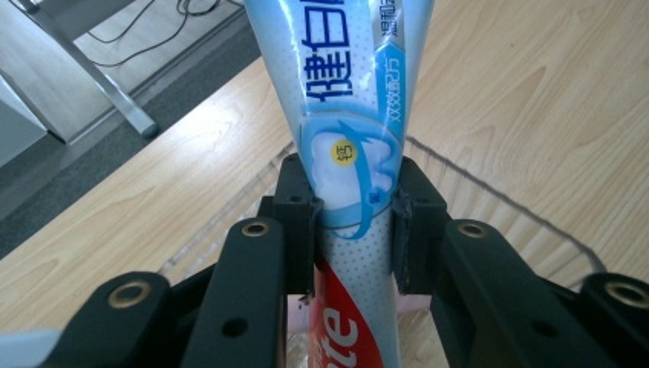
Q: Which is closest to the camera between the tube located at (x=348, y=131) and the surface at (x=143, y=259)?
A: the tube located at (x=348, y=131)
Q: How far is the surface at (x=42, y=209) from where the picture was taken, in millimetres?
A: 1132 millimetres
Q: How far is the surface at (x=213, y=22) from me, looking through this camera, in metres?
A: 1.521 metres
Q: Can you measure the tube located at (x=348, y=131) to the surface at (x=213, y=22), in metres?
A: 1.696 metres
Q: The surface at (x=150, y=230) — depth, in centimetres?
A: 24.5 centimetres
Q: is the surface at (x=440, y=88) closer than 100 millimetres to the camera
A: no
